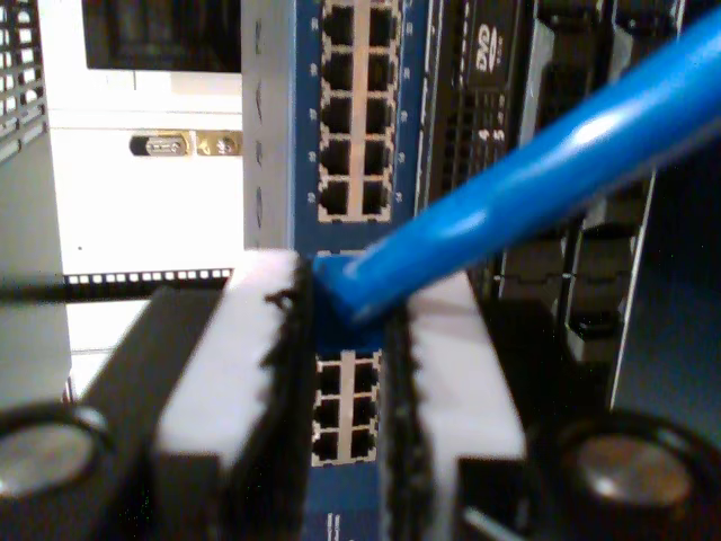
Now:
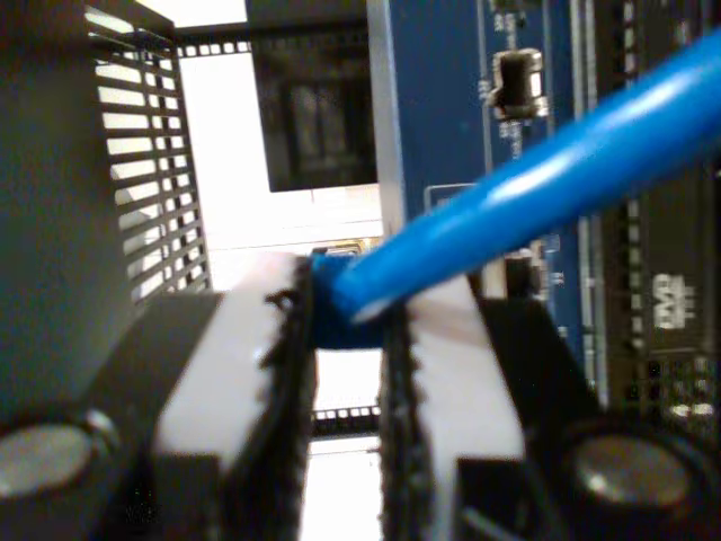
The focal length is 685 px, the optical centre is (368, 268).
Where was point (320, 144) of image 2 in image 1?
[143, 30]
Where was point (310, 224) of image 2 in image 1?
[131, 112]
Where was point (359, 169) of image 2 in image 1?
[187, 59]
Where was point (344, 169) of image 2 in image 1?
[168, 57]
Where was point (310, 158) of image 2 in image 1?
[131, 42]
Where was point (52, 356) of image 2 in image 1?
out of view
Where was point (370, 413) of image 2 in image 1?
[201, 279]
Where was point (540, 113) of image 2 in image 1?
out of view
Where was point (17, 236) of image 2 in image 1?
out of view
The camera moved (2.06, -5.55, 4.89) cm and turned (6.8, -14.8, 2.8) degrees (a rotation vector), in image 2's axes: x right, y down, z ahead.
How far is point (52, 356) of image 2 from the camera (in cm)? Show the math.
In image 1: out of view, so can't triangulate
Estimated depth ≈ 30.5 cm
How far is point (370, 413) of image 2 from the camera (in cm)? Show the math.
In image 1: (201, 279)
Lens distortion: small
Corrected for the turn = (201, 279) rotated by (-6.8, 14.8, -2.8) degrees = (383, 364)
Shift in y = 364 - 413 = -49 px
Pixels from centre = 364 - 268 = 96 px
Depth = (focal length × move down - pixels from centre × move ahead) / shift = (685 × (-5.55) - 96 × 4.89) / (-49) = (-3801.75 - 469.44) / (-49) = -4271.19 / (-49) = 87.2 cm
